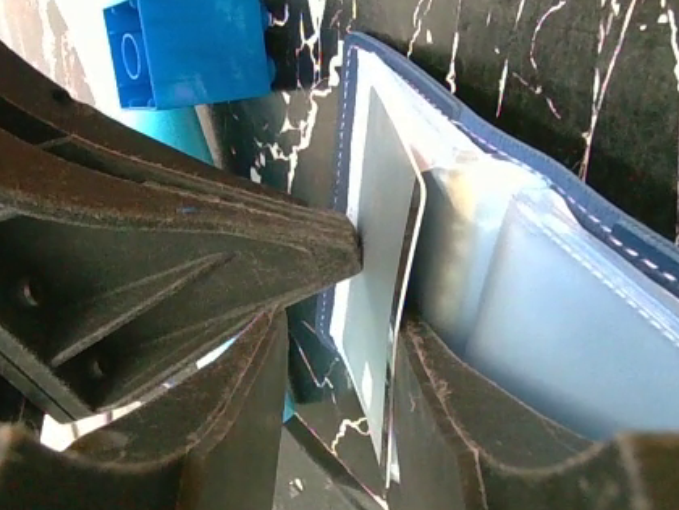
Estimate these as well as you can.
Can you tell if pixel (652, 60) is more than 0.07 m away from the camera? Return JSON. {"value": true}
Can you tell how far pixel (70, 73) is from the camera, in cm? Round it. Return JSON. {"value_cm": 39}
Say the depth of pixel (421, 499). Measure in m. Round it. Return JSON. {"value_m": 0.09}
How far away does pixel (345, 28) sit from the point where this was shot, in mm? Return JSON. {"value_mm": 170}
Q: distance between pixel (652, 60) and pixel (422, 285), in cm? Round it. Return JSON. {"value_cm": 6}
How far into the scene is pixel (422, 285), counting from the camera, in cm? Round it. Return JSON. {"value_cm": 14}
